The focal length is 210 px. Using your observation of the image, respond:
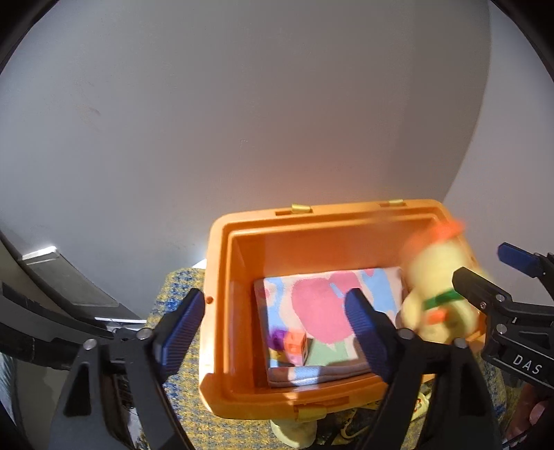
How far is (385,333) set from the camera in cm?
7.7

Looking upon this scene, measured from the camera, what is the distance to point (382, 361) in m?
0.068
